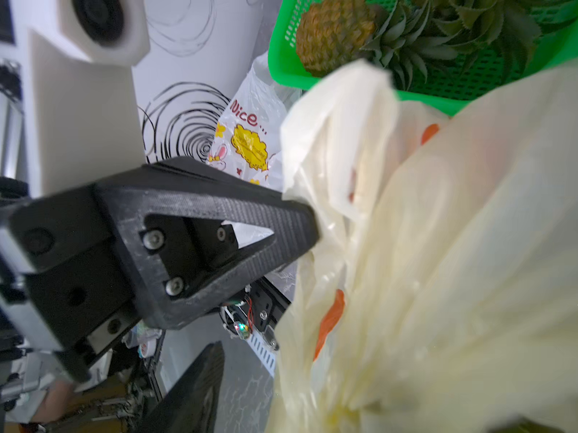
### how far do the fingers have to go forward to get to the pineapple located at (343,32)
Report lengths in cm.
30.3 cm

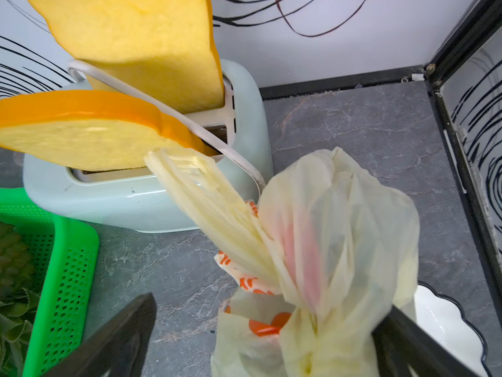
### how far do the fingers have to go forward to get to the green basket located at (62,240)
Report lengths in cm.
12.4 cm

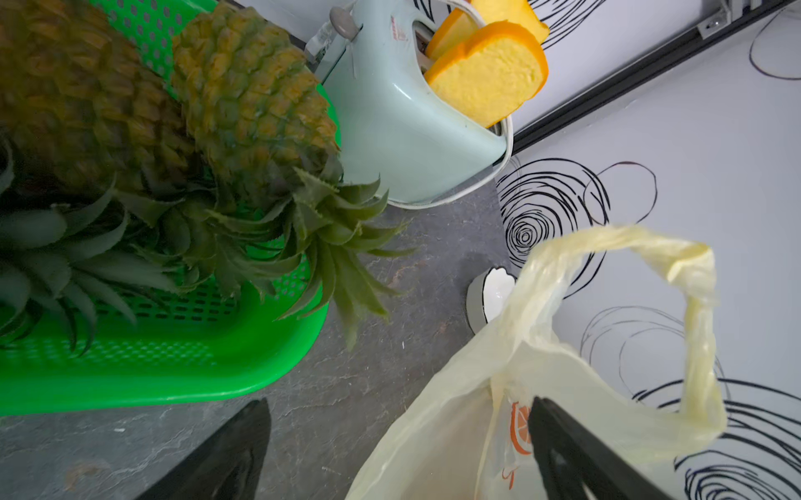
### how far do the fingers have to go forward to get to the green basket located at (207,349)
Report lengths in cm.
9.4 cm

